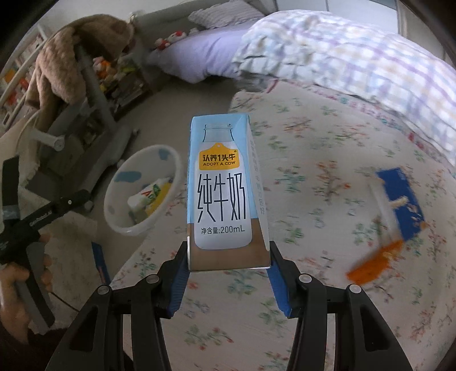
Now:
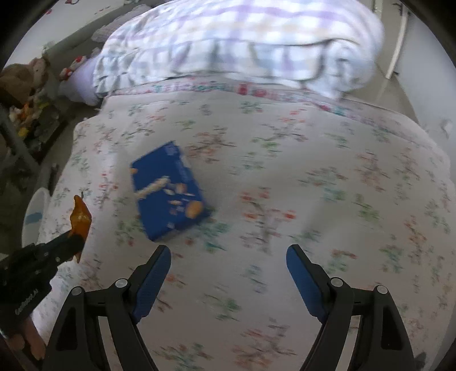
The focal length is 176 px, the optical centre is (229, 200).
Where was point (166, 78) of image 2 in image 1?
[351, 94]
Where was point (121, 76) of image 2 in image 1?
[284, 64]
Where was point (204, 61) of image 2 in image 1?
[405, 108]
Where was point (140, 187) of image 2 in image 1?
[392, 198]
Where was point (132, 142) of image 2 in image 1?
[344, 145]
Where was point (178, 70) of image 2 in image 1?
[379, 100]
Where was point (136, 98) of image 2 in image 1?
[321, 98]
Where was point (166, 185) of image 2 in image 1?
[407, 203]
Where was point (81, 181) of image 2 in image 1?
[278, 159]
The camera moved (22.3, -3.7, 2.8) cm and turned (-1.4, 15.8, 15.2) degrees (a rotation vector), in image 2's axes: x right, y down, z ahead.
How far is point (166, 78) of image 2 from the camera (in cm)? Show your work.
Match in image 1: (351, 94)
Lens distortion: too large to triangulate
Depth by eye ≈ 25.5 cm
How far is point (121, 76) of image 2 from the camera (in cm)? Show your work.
Match in image 1: (284, 64)
Lens distortion: too large to triangulate
Depth by eye ≈ 29.3 cm
